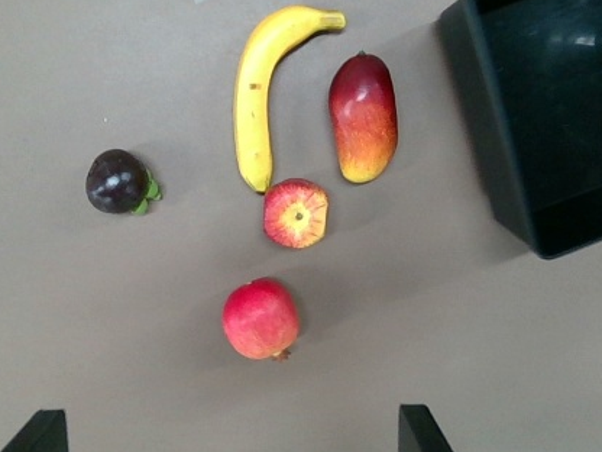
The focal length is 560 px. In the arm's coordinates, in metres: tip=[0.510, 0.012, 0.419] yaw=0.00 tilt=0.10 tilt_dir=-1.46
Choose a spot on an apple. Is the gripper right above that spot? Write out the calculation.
Apple: at (294, 202)
Where the gripper would land: (257, 191)
Offset right in the picture ≈ 0.035 m
Offset up in the picture ≈ -0.001 m
Picture right, in the arm's axes = (cos(yaw), sin(yaw)) = (cos(0.00), sin(0.00)) = (1.000, 0.000)
Picture up, in the arm's axes = (-sin(yaw), cos(yaw)) = (0.000, 1.000)
Move = offset right × picture right + offset up × picture up = 0.035 × (1.000, 0.000) + (-0.001) × (0.000, 1.000) = (0.035, -0.001) m
New position = tip + move = (0.510, 0.012) + (0.035, -0.001) = (0.545, 0.011) m
Length of the move = √(0.035² + (-0.001)²) = 0.035 m
Lined up (within 0.02 m)? 0.035 ≥ 0.02, so no
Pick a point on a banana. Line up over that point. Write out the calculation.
Banana: at (288, 26)
Where the gripper would land: (257, 191)
Offset right in the picture ≈ 0.034 m
Offset up in the picture ≈ 0.160 m
Picture right, in the arm's axes = (cos(yaw), sin(yaw)) = (cos(0.00), sin(0.00)) = (1.000, 0.000)
Picture up, in the arm's axes = (-sin(yaw), cos(yaw)) = (0.000, 1.000)
Move = offset right × picture right + offset up × picture up = 0.034 × (1.000, 0.000) + 0.160 × (0.000, 1.000) = (0.034, 0.160) m
New position = tip + move = (0.510, 0.012) + (0.034, 0.160) = (0.544, 0.172) m
Length of the move = √(0.034² + 0.160²) = 0.164 m
Lined up before moving (within 0.02 m)? 0.164 ≥ 0.02, so no
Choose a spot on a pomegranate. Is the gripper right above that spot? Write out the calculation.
Pomegranate: at (259, 310)
Where the gripper would land: (257, 191)
Offset right in the picture ≈ 0.000 m
Offset up in the picture ≈ -0.108 m
Picture right, in the arm's axes = (cos(yaw), sin(yaw)) = (cos(0.00), sin(0.00)) = (1.000, 0.000)
Picture up, in the arm's axes = (-sin(yaw), cos(yaw)) = (0.000, 1.000)
Move = offset right × picture right + offset up × picture up = 0.000 × (1.000, 0.000) + (-0.108) × (0.000, 1.000) = (0.000, -0.108) m
New position = tip + move = (0.510, 0.012) + (0.000, -0.108) = (0.510, -0.096) m
Length of the move = √(0.000² + (-0.108)²) = 0.108 m
Lined up (within 0.02 m)? 0.108 ≥ 0.02, so no
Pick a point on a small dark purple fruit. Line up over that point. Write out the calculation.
Small dark purple fruit: at (120, 186)
Where the gripper would land: (257, 191)
Offset right in the picture ≈ -0.128 m
Offset up in the picture ≈ 0.017 m
Picture right, in the arm's axes = (cos(yaw), sin(yaw)) = (cos(0.00), sin(0.00)) = (1.000, 0.000)
Picture up, in the arm's axes = (-sin(yaw), cos(yaw)) = (0.000, 1.000)
Move = offset right × picture right + offset up × picture up = -0.128 × (1.000, 0.000) + 0.017 × (0.000, 1.000) = (-0.128, 0.017) m
New position = tip + move = (0.510, 0.012) + (-0.128, 0.017) = (0.382, 0.029) m
Length of the move = √((-0.128)² + 0.017²) = 0.129 m
Lined up before moving (within 0.02 m)? 0.129 ≥ 0.02, so no
